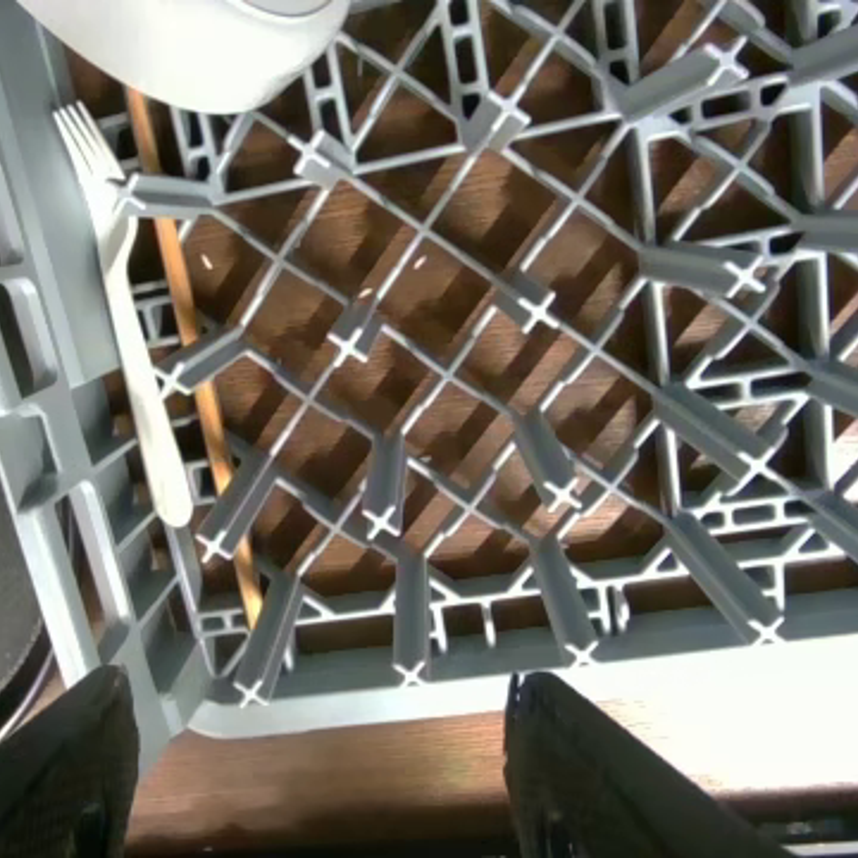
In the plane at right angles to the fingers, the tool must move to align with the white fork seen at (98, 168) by 3.2 inches left and 1.6 inches up.
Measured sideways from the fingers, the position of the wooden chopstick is 2.2 inches left.
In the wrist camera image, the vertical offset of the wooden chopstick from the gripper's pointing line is 0.4 inches up.
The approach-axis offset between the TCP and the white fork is 8.7 inches.
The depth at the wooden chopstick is 11.2 inches.
